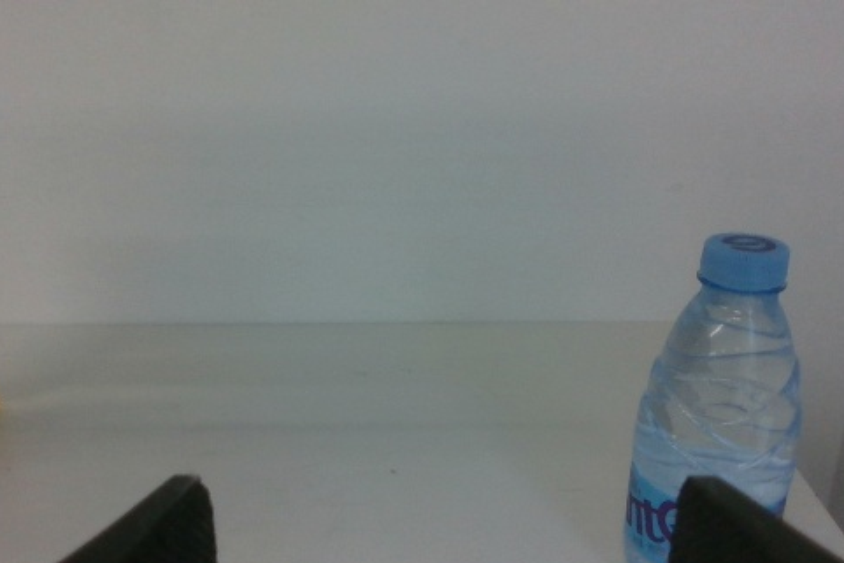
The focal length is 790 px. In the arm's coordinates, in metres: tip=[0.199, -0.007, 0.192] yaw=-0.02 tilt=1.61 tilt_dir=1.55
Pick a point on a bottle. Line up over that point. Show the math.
Bottle: at (716, 428)
Spot straight below the gripper: below the picture
Gap right in the picture ≈ 0.113 m
Gap up in the picture ≈ 0.187 m
Picture right, in the arm's axes = (cos(yaw), sin(yaw)) = (cos(-0.02), sin(-0.02)) = (1.000, -0.020)
Picture up, in the arm's axes = (-sin(yaw), cos(yaw)) = (0.020, 1.000)
Move = gap right * picture right + gap up * picture up = 0.113 * (1.000, -0.020) + 0.187 * (0.020, 1.000) = (0.117, 0.185) m
Target = tip + move = (0.199, -0.007) + (0.117, 0.185) = (0.316, 0.178) m
Length of the move = sqrt(0.117^2 + 0.185^2) = 0.219 m
Lined up already (within 0.02 m)? 0.219 >= 0.02, so no
